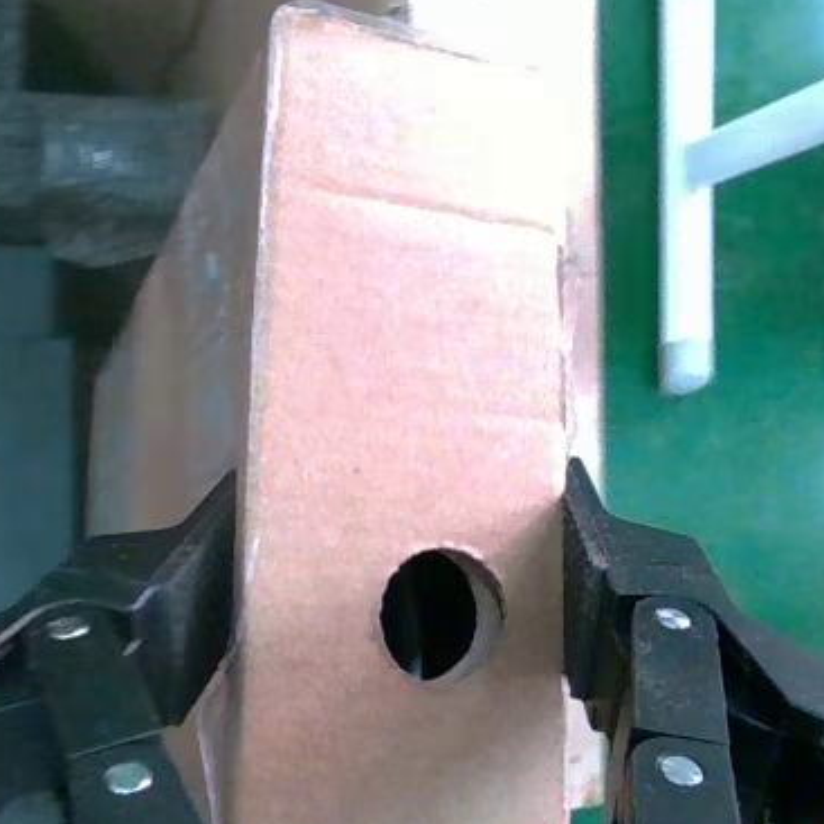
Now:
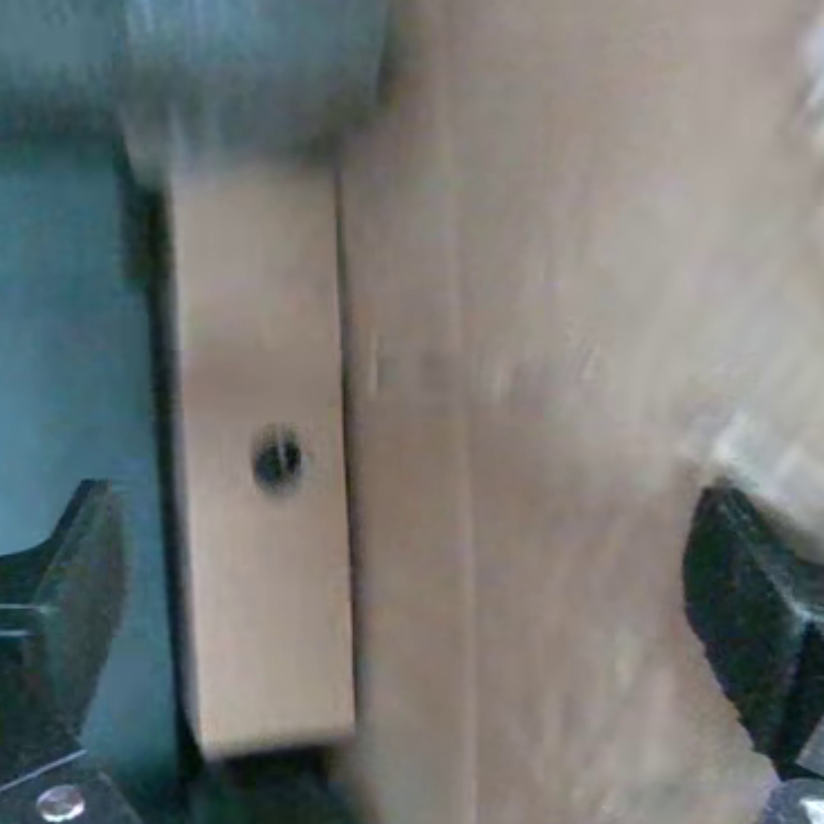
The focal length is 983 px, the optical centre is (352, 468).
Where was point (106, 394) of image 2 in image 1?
[43, 407]
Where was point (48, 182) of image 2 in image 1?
[9, 260]
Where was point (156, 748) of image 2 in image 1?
hidden
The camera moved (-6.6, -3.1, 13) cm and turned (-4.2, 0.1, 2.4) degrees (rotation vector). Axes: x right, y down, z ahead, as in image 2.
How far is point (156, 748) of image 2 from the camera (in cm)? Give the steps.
In image 1: hidden, so can't triangulate
Estimated depth ≈ 34.6 cm
